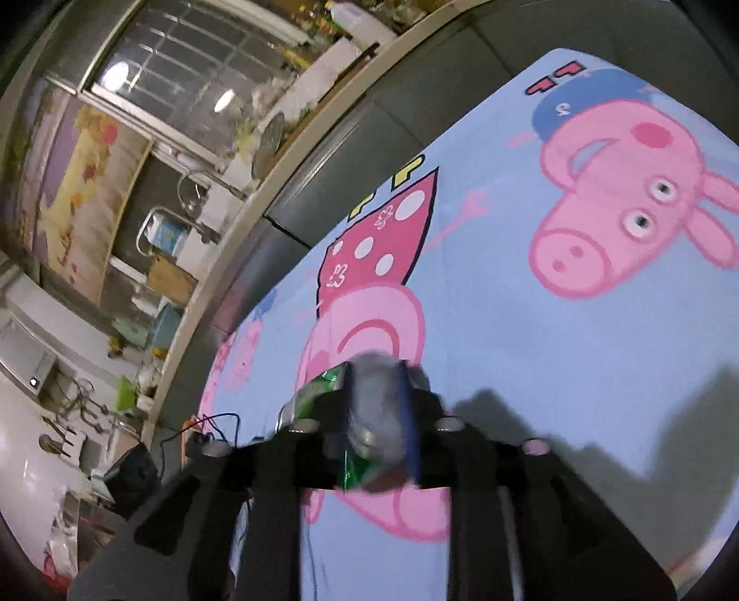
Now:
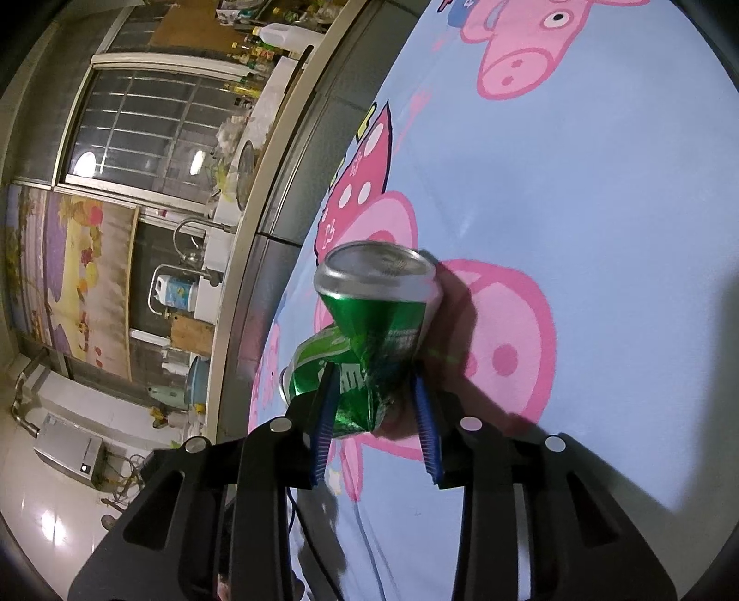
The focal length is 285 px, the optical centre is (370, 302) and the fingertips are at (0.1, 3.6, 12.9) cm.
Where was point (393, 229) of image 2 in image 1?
[401, 333]
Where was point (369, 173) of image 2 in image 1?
[395, 245]
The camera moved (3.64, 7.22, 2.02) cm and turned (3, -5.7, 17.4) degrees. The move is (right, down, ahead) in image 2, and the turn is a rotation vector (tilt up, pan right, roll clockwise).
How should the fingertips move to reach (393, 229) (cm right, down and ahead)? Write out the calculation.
In image 1: (401, 333)
Lens distortion: small
Without the rotation = (401, 333) rotated by (-3, 5.7, -17.4) degrees = (440, 333)
Shift in y = 333 - 229 = 104 px
Pixels from centre = 333 - 302 = 31 px
Depth = (focal length * move down - pixels from centre * move ahead) / shift = (285 * 7.22 - 31 * 2.02) / 104 = (2057.7 - 62.62) / 104 = 1995.08 / 104 = 19.2 cm
Right of the camera = (x - centre x) * depth / focal length = (393 - 370) * 19.2 / 285 = 1.5 cm
Down from the camera = (y - centre y) * depth / focal length = (229 - 302) * 19.2 / 285 = -4.9 cm
Offset = (right, down, depth) - fingertips = (1.5, -4.9, 19.2) - (0.1, 3.6, 12.9) = (1.4, -8.5, 6.3) cm
If I closed now, would that point be between the fingertips? no
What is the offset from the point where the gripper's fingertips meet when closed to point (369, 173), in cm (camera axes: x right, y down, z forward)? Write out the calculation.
In image 1: (395, 245)
Lens distortion: too large to triangulate
Estimated depth ~ 24.9 cm
Right of the camera ~ -0.1 cm
Down from the camera ~ -12.1 cm
Offset = (right, down, depth) - fingertips = (-0.1, -12.1, 24.9) - (0.1, 3.6, 12.9) = (-0.2, -15.7, 12.0) cm
If I closed now, would that point be between the fingertips? no
